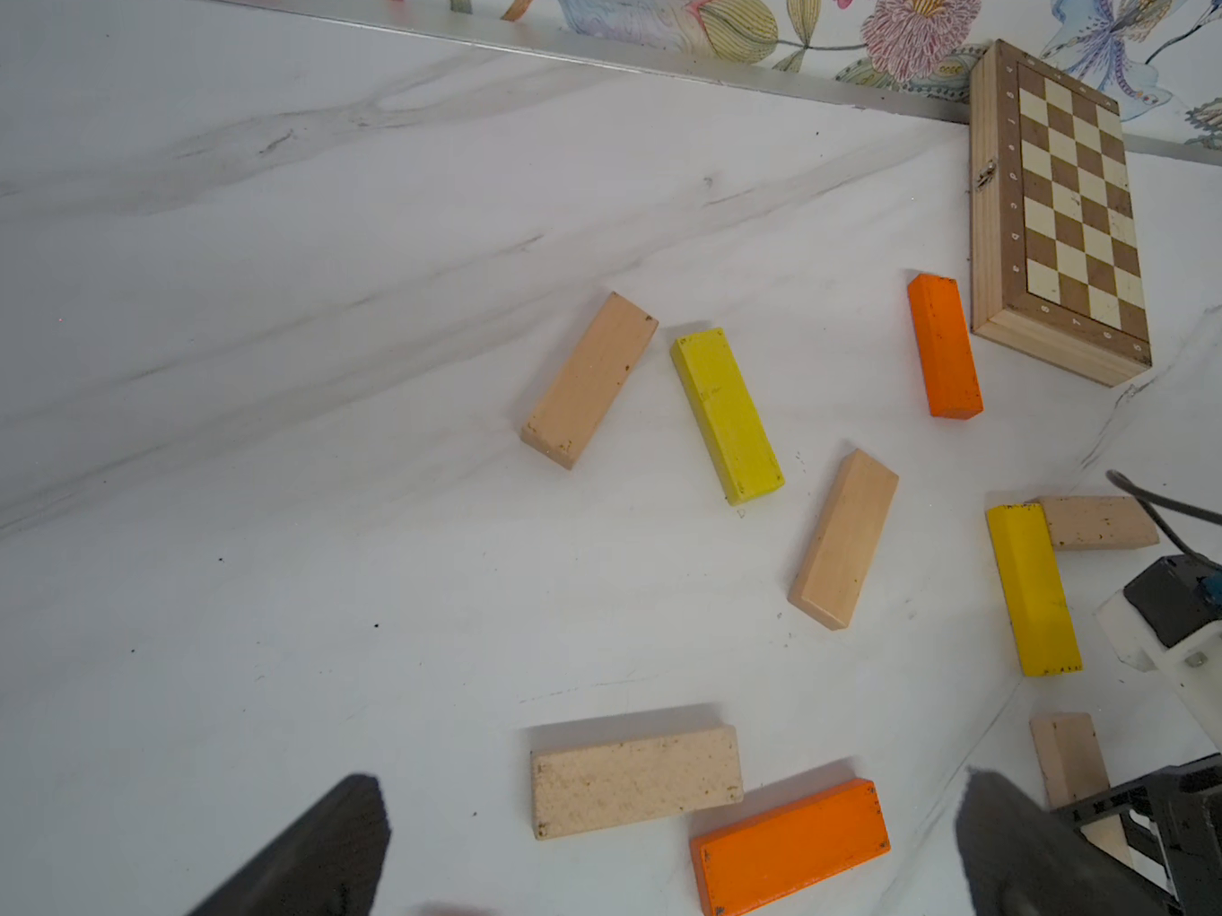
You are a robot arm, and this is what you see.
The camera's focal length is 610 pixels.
In the real world, the longest dimension of the orange block at (800, 843) is about 89 millimeters.
The orange block at (800, 843) and the yellow block at (716, 390) are 201 millimeters apart.
Measured end to end, the broad beige block at (621, 783) is approximately 87 millimeters.
Relative to the camera, the yellow block at (716, 390) sits at a depth of 318 millimeters.
